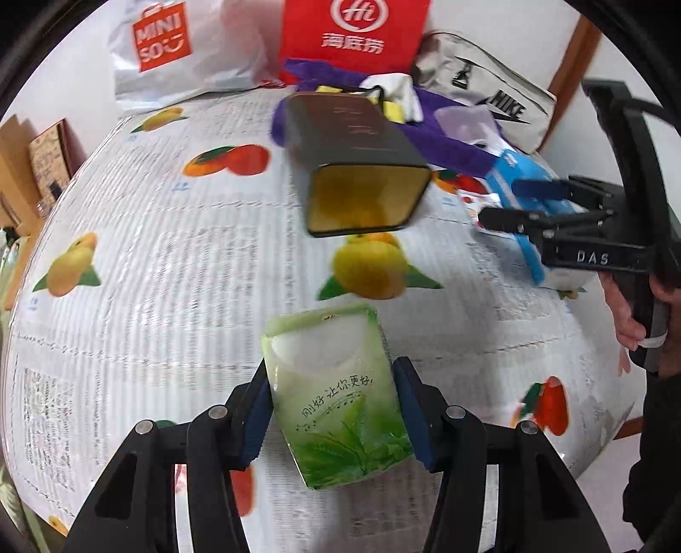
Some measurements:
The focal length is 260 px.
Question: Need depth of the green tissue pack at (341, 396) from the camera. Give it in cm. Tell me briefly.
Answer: 9.6 cm, roughly.

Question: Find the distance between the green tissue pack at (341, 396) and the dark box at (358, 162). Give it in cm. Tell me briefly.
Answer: Roughly 11.6 cm in a straight line.

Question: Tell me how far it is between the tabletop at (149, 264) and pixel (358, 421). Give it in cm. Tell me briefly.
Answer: Around 16.3 cm, point to point.

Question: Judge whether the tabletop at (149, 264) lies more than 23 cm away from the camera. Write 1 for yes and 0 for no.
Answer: 0

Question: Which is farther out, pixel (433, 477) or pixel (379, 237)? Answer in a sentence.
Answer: Pixel (379, 237) is the more distant one.

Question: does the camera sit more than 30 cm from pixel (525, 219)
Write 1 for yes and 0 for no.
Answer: 0

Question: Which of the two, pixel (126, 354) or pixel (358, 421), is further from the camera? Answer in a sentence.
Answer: I'd go with pixel (126, 354).

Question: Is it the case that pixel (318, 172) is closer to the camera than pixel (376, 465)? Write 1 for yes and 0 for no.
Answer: 0

